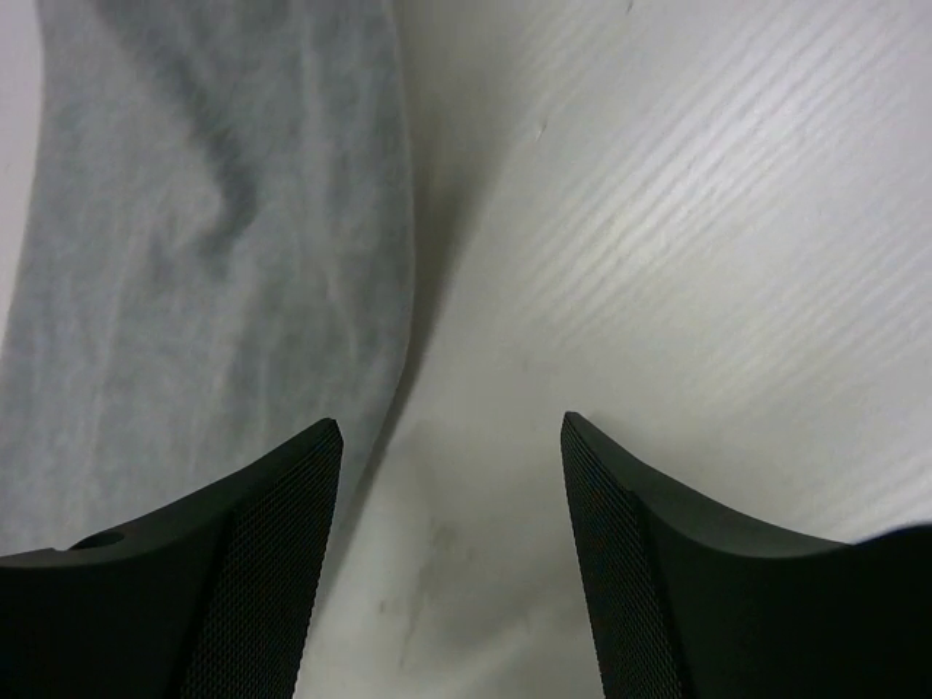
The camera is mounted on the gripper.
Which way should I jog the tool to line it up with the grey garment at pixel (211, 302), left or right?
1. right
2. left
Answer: 2. left
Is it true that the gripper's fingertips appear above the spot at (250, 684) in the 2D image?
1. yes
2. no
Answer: 1. yes
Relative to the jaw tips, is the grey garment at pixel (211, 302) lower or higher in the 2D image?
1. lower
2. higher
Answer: 2. higher
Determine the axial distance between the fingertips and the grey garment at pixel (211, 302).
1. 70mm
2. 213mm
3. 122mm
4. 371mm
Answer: 1. 70mm
